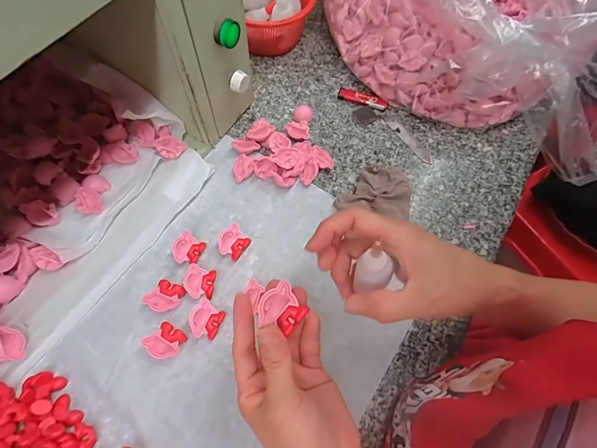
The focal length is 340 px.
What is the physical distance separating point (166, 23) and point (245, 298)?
25.3 centimetres

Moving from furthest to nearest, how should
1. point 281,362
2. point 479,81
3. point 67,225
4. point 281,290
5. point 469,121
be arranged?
point 469,121, point 479,81, point 67,225, point 281,290, point 281,362

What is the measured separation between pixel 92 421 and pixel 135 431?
0.150 ft

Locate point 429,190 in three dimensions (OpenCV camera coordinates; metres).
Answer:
(0.176, -0.046, 0.461)

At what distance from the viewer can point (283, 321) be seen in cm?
24.6

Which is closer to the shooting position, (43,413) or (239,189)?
(43,413)

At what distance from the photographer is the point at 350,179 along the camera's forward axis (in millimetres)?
463

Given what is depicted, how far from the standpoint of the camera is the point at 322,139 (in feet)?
1.609

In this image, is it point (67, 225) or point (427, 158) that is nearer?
point (67, 225)

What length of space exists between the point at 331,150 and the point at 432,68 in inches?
7.12

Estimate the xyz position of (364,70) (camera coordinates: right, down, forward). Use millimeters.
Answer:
(100, -230, 515)

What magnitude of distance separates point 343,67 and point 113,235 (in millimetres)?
417

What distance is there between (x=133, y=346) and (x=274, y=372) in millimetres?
207

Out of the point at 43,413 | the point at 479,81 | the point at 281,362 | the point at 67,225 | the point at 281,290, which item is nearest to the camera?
the point at 281,362

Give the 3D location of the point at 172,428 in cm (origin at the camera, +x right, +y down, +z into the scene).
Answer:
(-11.9, 19.3, 32.4)

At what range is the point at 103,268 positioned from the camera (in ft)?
1.269

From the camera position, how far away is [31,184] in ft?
1.316

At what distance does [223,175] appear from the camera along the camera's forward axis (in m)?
0.453

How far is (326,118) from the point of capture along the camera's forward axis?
509 millimetres

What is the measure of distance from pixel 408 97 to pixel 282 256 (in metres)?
0.301

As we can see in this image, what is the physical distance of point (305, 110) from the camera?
495mm

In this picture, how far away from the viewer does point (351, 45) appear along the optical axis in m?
0.504
